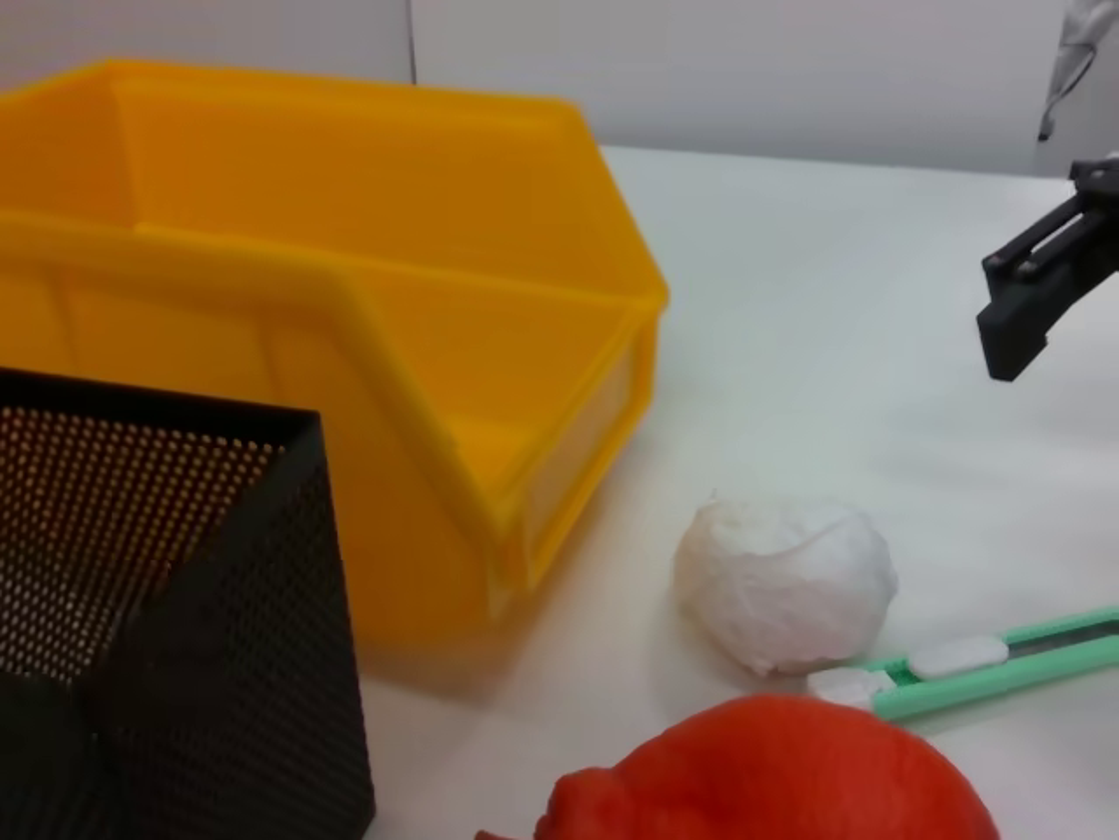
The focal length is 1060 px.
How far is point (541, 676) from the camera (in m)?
0.287
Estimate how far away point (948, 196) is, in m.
0.594
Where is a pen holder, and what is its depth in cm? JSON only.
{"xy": [180, 700], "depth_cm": 16.1}
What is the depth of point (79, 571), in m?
0.229
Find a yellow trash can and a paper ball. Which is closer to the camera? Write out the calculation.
Yellow trash can: pixel (413, 263), depth ~ 36.8 cm
Paper ball: pixel (791, 581), depth ~ 26.4 cm
Compare the depths: 26.4 < 36.8
Answer: paper ball
